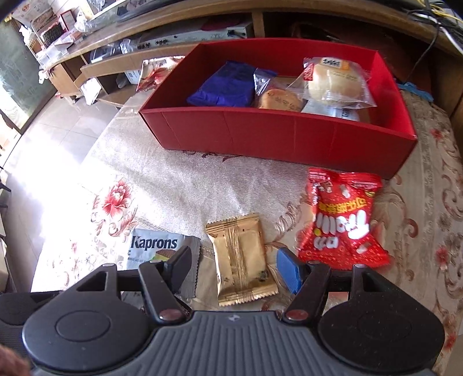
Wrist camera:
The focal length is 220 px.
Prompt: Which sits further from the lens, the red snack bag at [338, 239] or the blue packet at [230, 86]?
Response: blue packet

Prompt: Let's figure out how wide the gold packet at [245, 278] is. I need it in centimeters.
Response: 4.3

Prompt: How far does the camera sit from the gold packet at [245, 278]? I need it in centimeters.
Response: 17.2

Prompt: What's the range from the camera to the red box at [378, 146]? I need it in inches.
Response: 6.1

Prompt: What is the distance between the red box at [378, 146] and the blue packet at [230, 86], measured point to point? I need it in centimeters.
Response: 17.3

